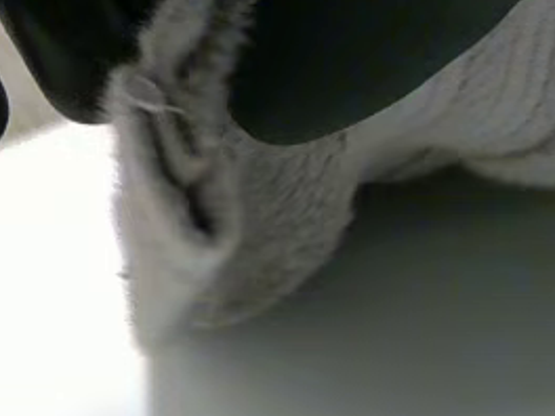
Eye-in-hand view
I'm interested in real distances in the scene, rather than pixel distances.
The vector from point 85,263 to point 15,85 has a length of 0.288 metres.
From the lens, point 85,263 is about 0.425 metres away.
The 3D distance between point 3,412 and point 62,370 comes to 0.028 metres.
